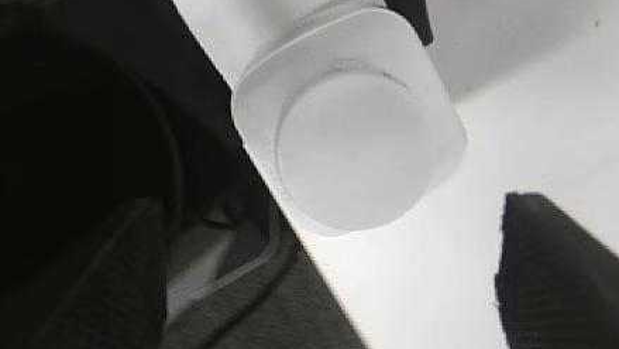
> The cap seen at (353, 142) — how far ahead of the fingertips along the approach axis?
5.0 cm.
